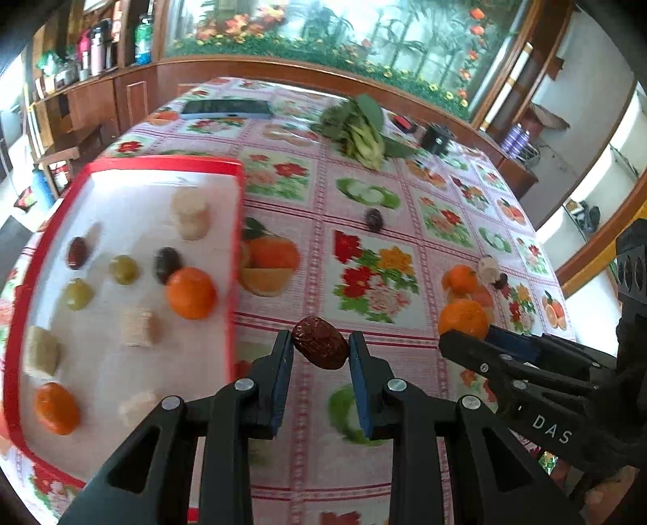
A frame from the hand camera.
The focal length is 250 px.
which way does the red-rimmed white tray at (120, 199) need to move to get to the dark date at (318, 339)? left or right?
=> Right
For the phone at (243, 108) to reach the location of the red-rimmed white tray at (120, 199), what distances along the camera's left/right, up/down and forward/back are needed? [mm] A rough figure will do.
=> Left 77 mm / down 209 mm / back 158 mm
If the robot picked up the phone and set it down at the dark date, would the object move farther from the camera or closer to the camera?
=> Closer
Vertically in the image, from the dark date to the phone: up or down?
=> Up
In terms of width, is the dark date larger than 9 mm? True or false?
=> True
